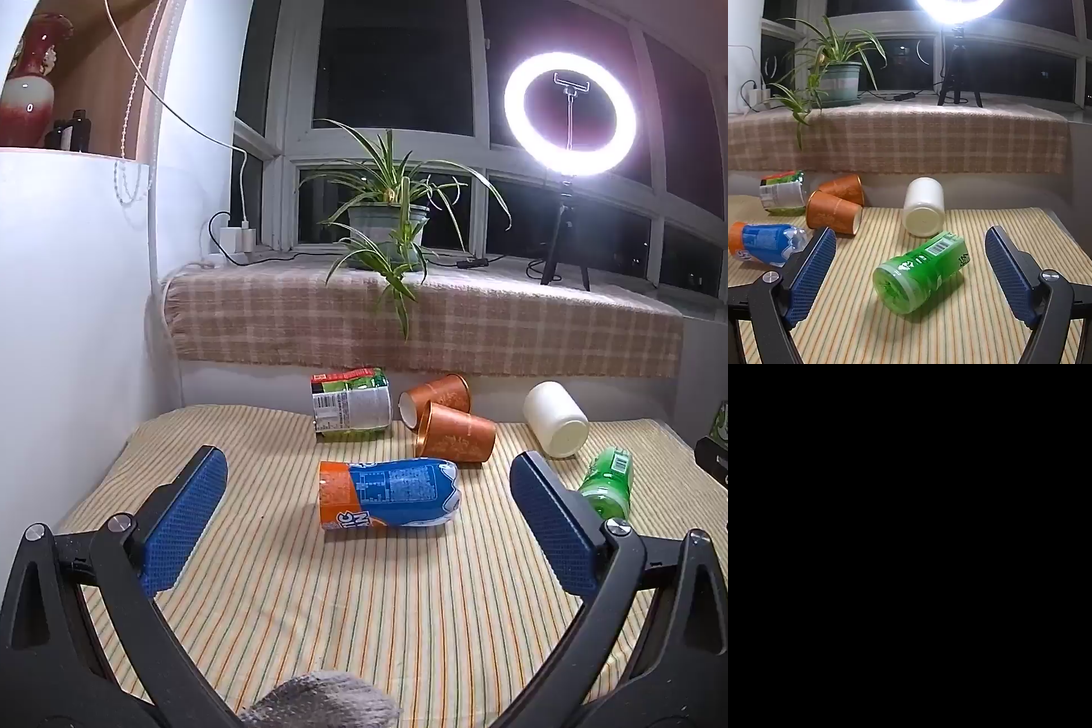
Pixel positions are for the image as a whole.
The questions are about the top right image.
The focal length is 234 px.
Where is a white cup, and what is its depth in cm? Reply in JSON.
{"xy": [923, 207], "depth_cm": 35.4}
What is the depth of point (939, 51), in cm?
107.0
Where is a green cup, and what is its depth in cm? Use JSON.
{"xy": [921, 273], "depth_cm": 23.0}
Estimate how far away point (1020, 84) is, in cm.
114.3
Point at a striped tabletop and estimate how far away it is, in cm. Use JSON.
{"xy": [915, 351], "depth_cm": 18.5}
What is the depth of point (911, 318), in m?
0.23
